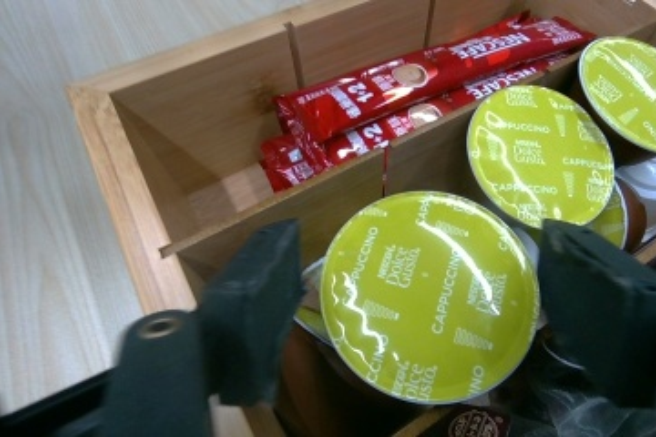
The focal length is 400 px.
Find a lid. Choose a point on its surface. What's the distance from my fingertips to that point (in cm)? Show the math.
Where the fingertips would meet: at (415, 241), depth ≈ 11.2 cm
Lid: at (430, 295), depth ≈ 9.3 cm
Ahead = object depth - fingertip depth = 9.3 - 11.2 = -1.9 cm
Right of the fingertips ≈ 0.2 cm
Down from the fingertips ≈ 1.2 cm
Total distance = √(ahead² + right² + down²) = √((-1.9)² + 0.2² + 1.2²) = 2.3 cm
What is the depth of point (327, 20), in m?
0.16
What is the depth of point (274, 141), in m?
0.18
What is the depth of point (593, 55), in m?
0.14
